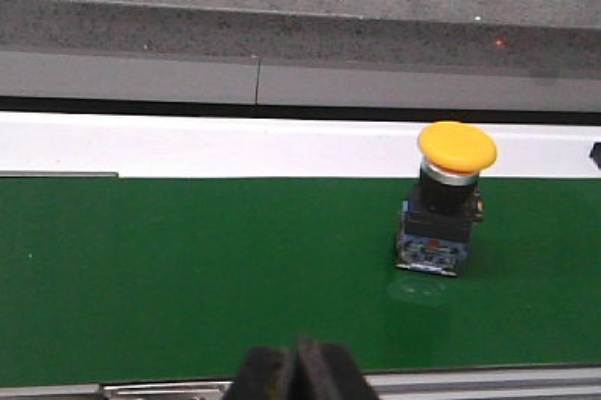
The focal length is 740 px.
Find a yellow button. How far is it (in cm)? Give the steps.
Pixel: (452, 146)
Edge pixels: (420, 147), (495, 147)
Apparent span = 495 − 420 = 75 px
Actual span ≈ 3.5 cm
Distance from the camera = focal length × actual span ÷ apparent span = 740 × 3.5 ÷ 75 = 34.5 cm
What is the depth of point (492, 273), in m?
0.398
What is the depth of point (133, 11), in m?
0.555
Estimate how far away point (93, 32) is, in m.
0.563
